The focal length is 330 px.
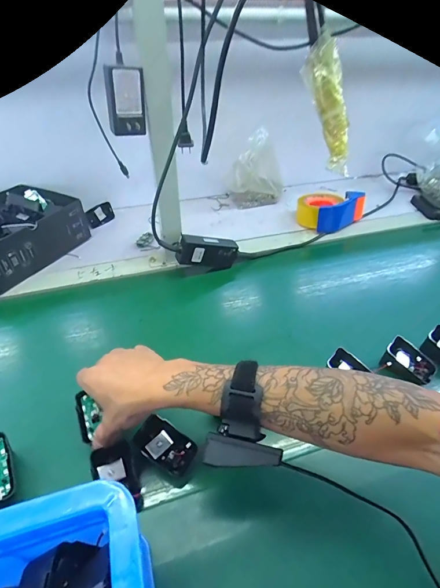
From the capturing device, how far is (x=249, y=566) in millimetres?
335

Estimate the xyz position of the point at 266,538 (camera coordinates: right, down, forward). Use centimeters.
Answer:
(4.8, 25.6, 34.6)

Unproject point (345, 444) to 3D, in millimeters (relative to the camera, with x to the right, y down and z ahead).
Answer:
(104, 124, 273)

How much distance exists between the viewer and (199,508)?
1.170 feet

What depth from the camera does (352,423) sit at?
0.862 ft

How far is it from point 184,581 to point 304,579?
0.395 ft

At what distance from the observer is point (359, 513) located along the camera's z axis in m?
0.339

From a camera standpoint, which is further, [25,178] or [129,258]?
[25,178]

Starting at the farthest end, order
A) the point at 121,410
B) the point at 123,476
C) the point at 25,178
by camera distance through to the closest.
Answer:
the point at 25,178 → the point at 123,476 → the point at 121,410

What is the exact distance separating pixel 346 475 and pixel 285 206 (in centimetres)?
66.8

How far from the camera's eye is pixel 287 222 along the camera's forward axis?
0.858 m

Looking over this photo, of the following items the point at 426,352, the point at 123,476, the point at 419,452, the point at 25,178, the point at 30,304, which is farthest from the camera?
the point at 25,178

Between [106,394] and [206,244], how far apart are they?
1.164 feet

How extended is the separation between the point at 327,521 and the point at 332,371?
0.180 metres

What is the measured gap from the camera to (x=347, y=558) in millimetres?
332

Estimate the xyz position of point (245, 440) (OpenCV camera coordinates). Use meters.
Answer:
(0.023, 0.132, 0.298)

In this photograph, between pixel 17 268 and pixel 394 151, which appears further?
pixel 394 151

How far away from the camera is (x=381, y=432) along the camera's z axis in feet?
0.853

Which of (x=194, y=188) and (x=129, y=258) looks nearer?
(x=129, y=258)

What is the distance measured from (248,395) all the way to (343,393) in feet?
0.258

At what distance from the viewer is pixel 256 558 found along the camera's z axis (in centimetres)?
33.9

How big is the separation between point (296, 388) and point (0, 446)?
0.338 meters

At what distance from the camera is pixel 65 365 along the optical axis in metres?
0.845
